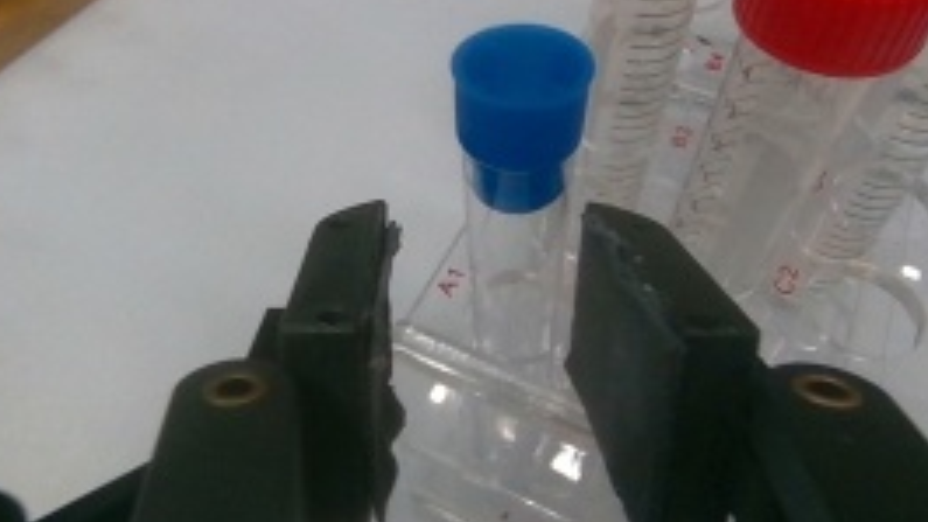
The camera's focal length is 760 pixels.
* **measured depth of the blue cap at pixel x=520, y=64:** 3.4in
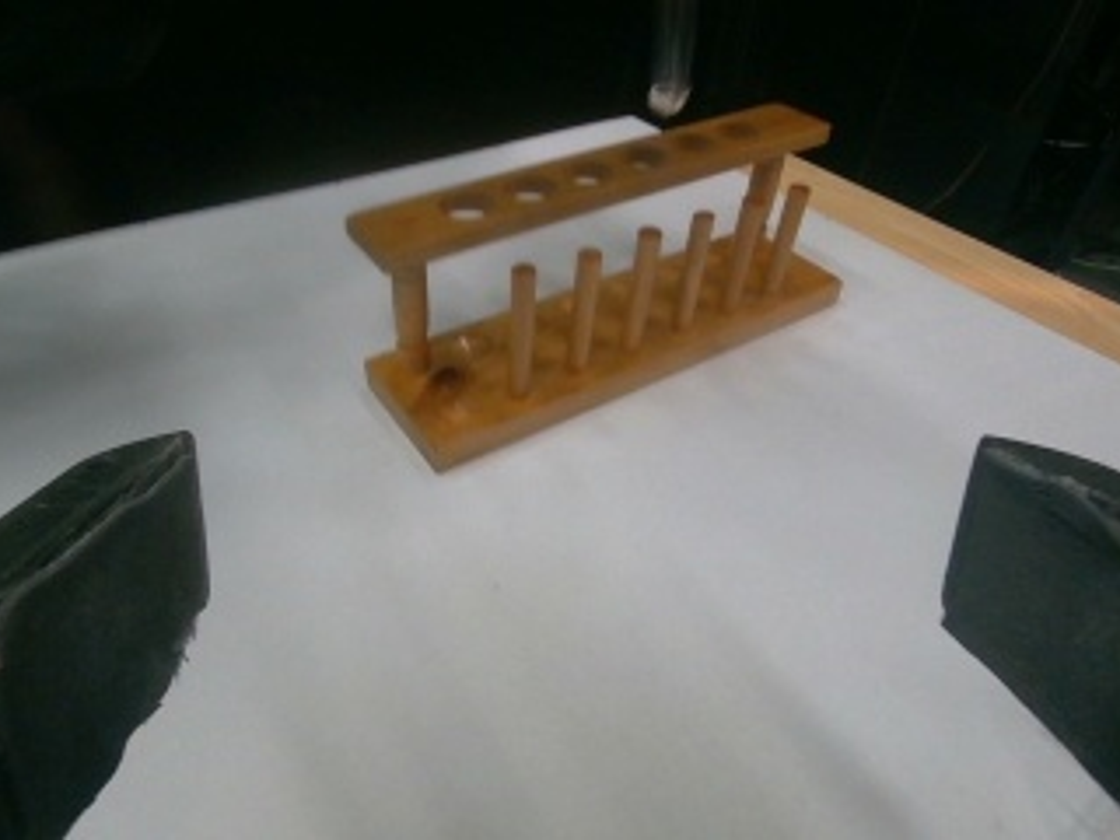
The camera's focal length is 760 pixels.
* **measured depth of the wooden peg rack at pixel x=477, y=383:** 12.9in
